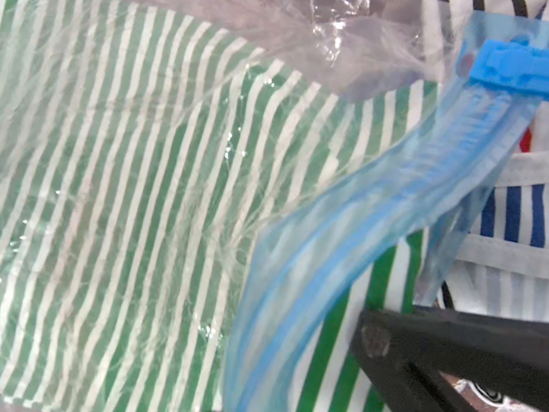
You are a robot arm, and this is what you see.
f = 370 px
depth to the point at (x=249, y=153) = 0.177 m.
estimated depth of the blue slider clip at pixel (x=518, y=69) = 0.144 m.
3D distance between the blue slider clip at pixel (x=518, y=69) and the point at (x=133, y=13) = 0.171 m.
estimated depth of the point at (x=6, y=279) = 0.150 m.
the point at (x=133, y=13) observed depth = 0.187 m.
